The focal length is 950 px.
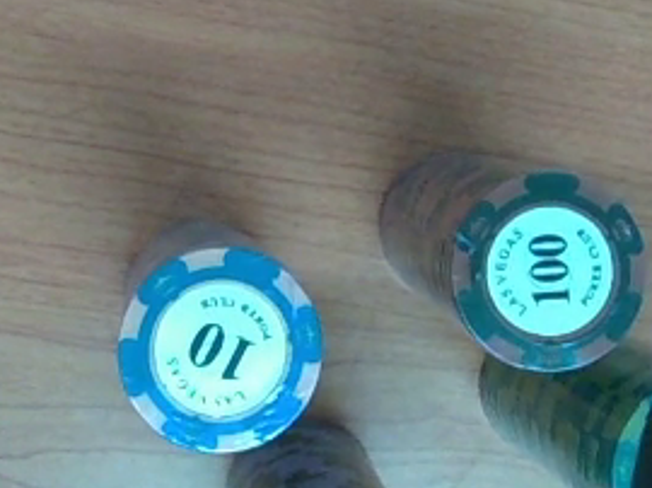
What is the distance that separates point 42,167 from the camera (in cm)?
24.0

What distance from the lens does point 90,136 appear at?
0.242m

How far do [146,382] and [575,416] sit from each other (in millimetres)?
95

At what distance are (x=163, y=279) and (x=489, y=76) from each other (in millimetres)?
119

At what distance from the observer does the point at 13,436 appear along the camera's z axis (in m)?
0.247

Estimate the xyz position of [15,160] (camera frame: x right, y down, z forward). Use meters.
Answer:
(-0.081, -0.021, 0.239)

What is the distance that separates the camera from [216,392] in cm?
18.6

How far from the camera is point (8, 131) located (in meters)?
0.238

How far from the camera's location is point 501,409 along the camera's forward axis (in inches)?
10.09

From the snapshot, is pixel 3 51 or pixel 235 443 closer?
pixel 235 443

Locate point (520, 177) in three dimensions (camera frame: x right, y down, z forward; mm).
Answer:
(38, -14, 193)

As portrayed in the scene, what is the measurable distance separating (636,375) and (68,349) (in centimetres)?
13.6

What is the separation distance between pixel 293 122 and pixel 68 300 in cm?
7.6

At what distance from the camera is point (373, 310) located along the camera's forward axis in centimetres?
26.1

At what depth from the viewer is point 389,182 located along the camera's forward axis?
257 mm

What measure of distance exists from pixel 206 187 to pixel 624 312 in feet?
0.349

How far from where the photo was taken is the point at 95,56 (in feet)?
0.786

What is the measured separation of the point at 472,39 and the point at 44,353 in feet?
0.463

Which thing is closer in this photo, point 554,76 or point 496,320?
point 496,320

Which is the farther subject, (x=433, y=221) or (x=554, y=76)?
(x=554, y=76)

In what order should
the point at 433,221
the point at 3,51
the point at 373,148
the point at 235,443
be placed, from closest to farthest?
the point at 235,443 → the point at 433,221 → the point at 3,51 → the point at 373,148

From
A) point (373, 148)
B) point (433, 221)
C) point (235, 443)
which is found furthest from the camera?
point (373, 148)

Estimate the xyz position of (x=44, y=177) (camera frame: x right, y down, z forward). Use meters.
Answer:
(-0.074, -0.017, 0.241)
